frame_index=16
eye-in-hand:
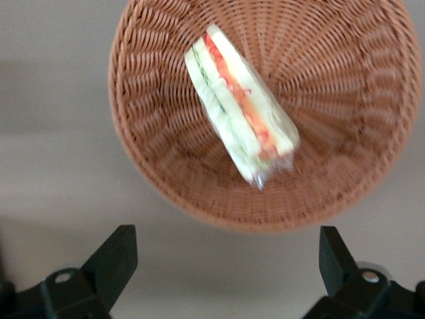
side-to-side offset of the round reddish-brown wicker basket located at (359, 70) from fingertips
0.125 meters to the right

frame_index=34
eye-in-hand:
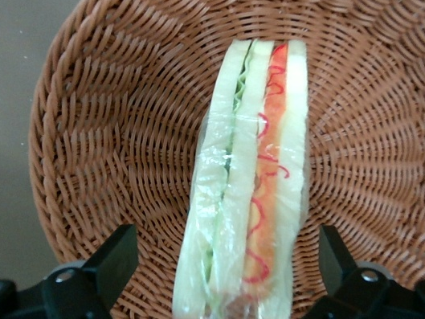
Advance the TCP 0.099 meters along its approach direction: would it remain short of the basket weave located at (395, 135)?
no

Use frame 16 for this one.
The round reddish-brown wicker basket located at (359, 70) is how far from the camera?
0.328 meters

